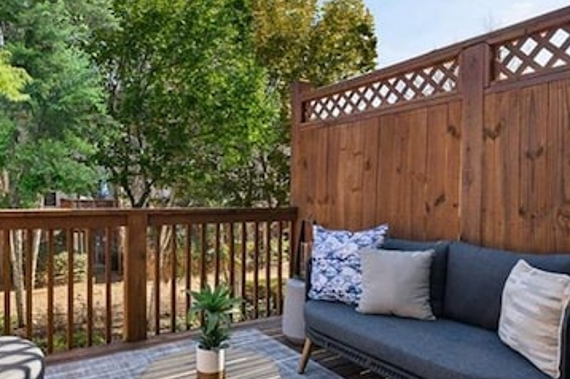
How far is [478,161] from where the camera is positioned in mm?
3125

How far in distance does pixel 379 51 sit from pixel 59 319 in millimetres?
5919

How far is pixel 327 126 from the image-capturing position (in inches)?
174

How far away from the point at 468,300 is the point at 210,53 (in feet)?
14.8

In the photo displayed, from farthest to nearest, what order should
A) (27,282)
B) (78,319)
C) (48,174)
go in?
1. (78,319)
2. (48,174)
3. (27,282)

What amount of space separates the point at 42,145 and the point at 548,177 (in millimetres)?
5294

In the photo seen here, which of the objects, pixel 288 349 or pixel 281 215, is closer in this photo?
pixel 288 349

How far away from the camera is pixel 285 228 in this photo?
5.20 m

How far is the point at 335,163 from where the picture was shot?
432 centimetres

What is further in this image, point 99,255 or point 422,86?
point 99,255

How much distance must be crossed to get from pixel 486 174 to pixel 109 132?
457cm

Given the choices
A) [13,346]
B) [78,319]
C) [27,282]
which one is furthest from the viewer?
[78,319]

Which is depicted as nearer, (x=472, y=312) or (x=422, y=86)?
(x=472, y=312)

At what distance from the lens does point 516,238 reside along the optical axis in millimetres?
2909

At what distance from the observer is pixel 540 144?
109 inches

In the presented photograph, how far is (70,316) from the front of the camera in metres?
3.47

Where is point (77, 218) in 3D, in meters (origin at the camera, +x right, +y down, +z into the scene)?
(-1.52, 0.21, 3.41)

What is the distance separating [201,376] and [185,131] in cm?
437

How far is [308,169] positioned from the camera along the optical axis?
183 inches

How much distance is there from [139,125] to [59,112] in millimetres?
970

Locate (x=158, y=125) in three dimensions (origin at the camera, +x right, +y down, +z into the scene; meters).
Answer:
(-1.67, -0.86, 6.08)

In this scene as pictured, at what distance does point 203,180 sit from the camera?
6335 millimetres

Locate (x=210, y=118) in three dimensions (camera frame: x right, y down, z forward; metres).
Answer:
(-0.97, -0.94, 6.03)
